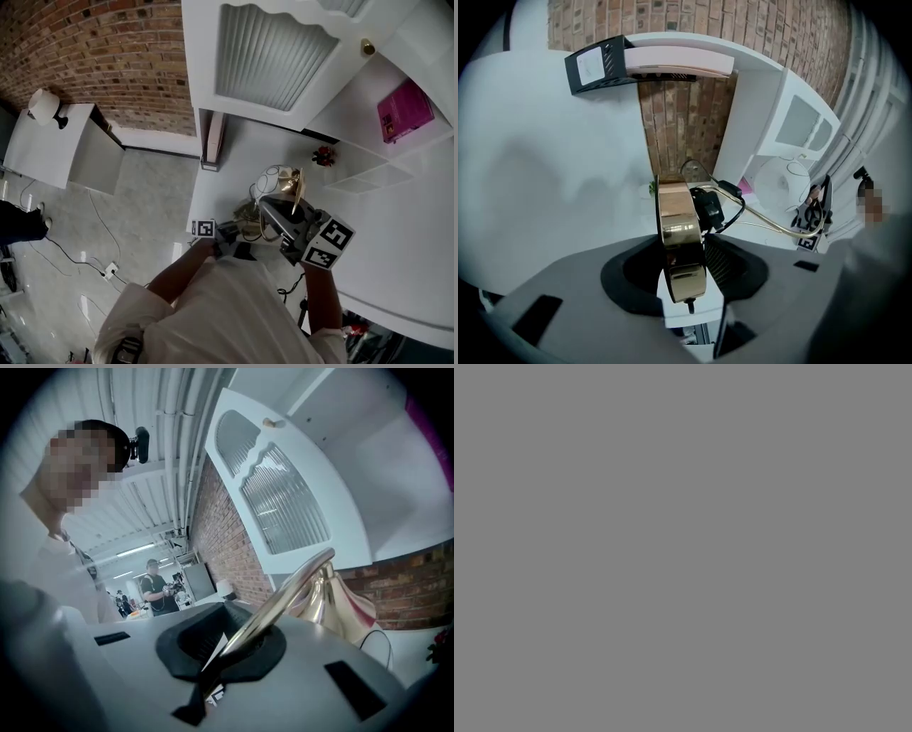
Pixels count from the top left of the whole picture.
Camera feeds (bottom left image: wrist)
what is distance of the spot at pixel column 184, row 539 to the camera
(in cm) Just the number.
342.0
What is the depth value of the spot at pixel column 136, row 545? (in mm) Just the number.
2638
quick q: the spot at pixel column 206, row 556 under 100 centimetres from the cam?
No
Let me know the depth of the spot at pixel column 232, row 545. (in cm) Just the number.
120.0
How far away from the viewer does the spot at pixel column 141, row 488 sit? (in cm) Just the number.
144.5
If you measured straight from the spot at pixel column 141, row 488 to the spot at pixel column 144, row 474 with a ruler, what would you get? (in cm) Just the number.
50.8
